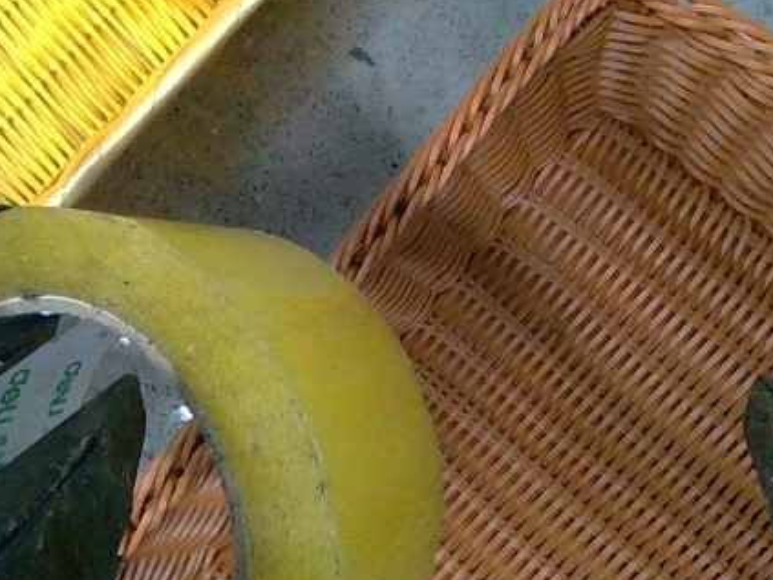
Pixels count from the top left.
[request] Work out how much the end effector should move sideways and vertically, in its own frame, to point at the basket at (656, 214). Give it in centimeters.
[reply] 10.7 cm right and 7.1 cm down.
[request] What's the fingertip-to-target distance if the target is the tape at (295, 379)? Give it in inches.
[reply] 0.8 in.
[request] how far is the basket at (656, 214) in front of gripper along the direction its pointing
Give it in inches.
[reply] 7.2 in.
